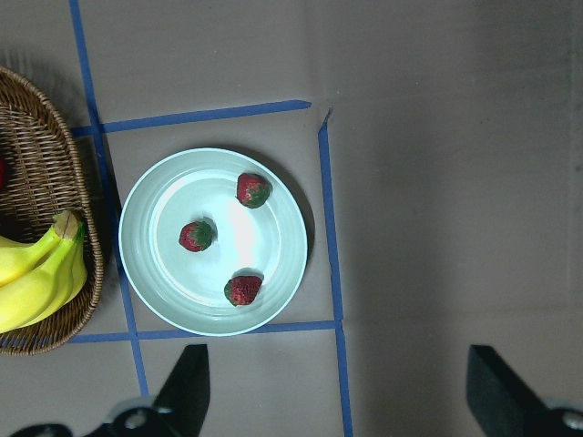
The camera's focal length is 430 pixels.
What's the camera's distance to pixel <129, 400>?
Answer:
51.9 cm
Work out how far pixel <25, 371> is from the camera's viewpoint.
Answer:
52.4 cm
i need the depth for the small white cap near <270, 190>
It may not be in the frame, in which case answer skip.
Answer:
skip
